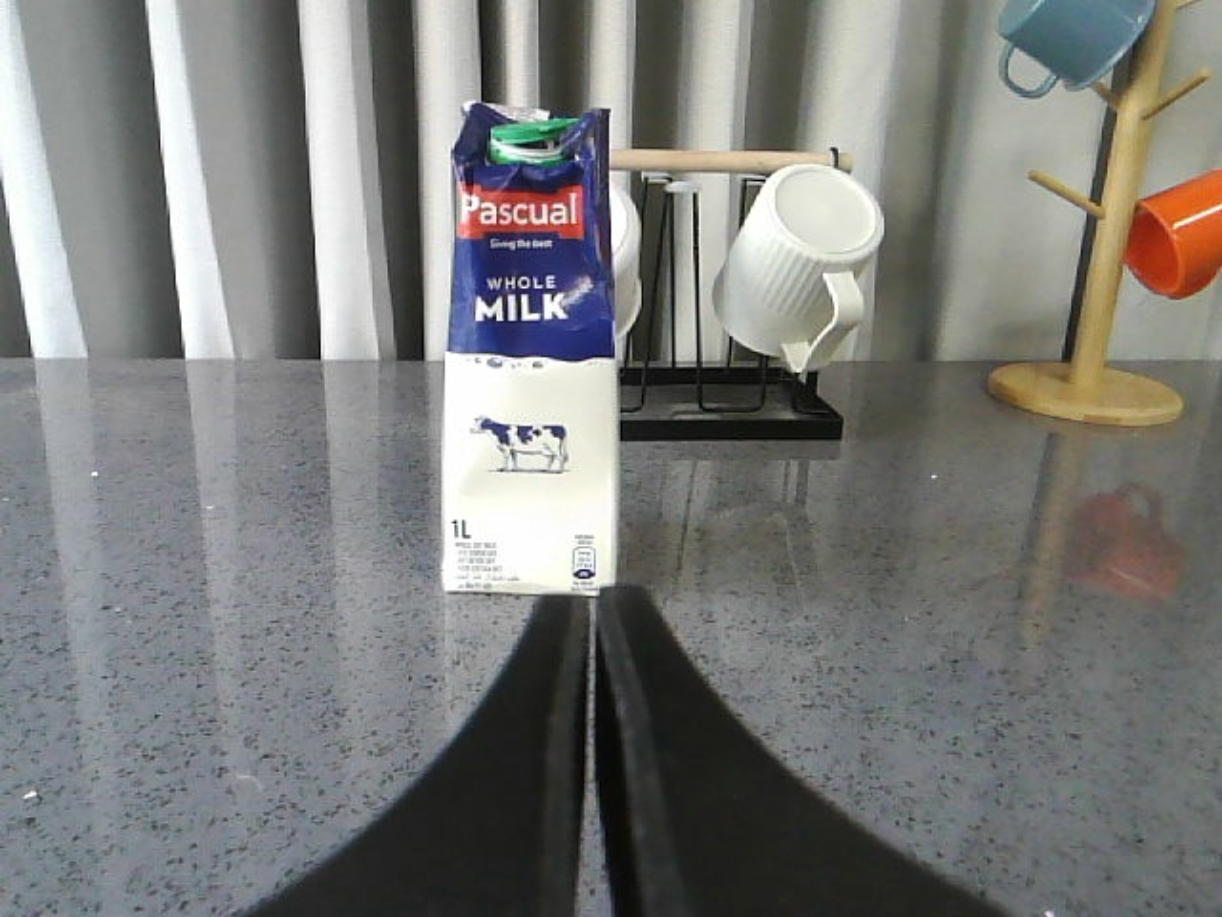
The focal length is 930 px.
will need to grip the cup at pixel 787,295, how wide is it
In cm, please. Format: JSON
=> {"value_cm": 8.5}
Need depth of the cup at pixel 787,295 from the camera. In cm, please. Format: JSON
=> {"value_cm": 55.6}
